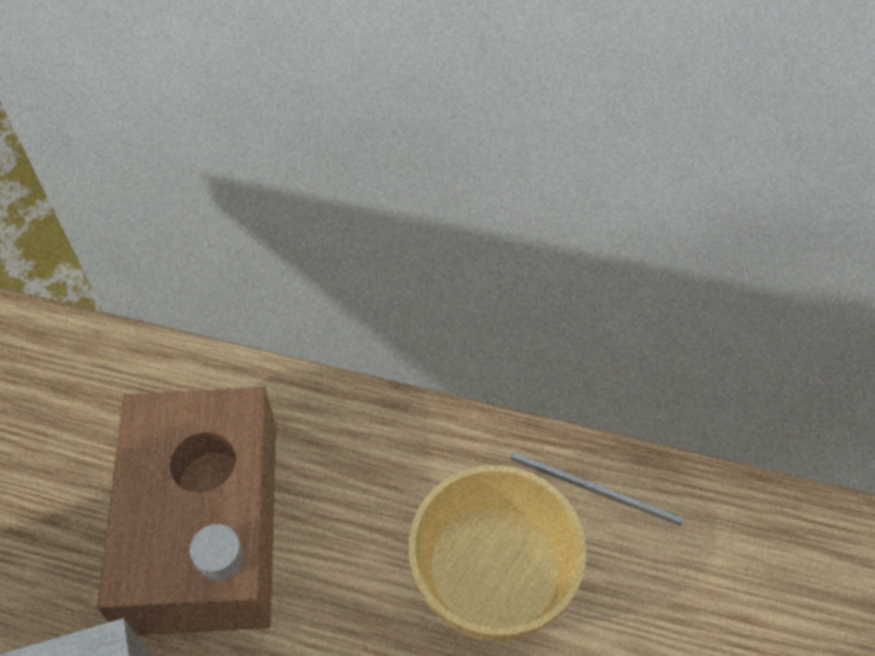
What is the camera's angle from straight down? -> 33°
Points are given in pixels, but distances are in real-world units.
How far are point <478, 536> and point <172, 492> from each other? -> 0.116m
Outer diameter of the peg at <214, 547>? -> 0.017m
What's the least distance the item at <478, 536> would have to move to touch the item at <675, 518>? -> 0.018m
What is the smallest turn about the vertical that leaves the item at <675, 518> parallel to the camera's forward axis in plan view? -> 65°
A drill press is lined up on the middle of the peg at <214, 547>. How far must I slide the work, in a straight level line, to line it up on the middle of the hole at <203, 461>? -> 0.039m
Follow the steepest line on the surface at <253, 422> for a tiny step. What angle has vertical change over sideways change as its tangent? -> 0°
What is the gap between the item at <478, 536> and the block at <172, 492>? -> 0.053m
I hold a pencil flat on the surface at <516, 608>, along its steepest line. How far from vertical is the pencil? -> 90°
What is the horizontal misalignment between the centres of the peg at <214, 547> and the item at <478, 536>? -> 0.098m
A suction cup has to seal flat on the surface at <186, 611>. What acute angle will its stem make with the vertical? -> 90°
